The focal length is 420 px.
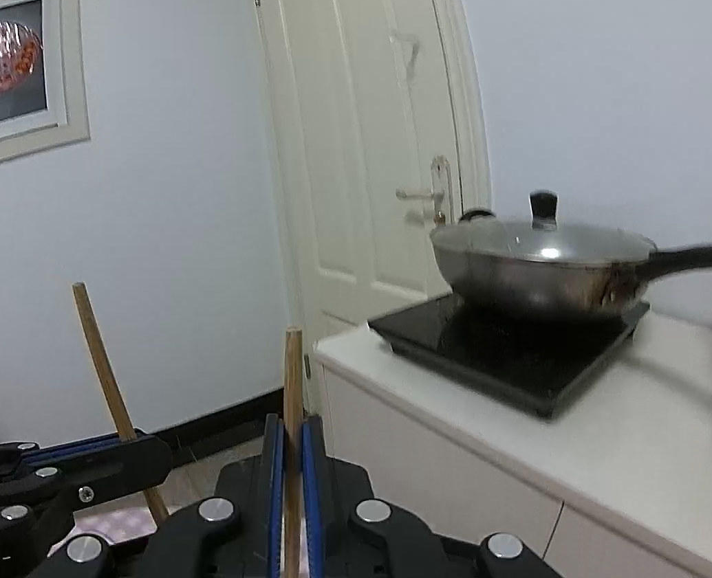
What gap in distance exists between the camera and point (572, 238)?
0.52 metres

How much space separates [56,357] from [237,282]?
76.1 centimetres

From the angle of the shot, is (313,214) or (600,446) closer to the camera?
(600,446)

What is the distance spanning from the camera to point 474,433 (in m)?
0.38

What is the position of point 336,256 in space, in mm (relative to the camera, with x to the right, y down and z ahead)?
(-65, -109, 1409)

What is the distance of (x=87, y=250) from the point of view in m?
1.27

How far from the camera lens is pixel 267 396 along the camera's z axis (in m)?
1.78

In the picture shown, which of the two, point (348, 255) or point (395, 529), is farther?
point (348, 255)

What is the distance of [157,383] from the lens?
4.893ft

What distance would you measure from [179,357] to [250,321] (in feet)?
1.04

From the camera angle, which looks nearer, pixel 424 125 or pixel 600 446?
pixel 600 446

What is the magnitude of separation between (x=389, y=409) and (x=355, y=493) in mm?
398

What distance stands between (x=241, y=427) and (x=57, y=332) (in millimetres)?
866

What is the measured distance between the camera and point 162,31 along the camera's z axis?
1.27 metres

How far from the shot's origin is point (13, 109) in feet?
3.50

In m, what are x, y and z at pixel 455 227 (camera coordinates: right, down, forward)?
(0.142, -0.088, 0.590)

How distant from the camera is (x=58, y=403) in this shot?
1.26 m
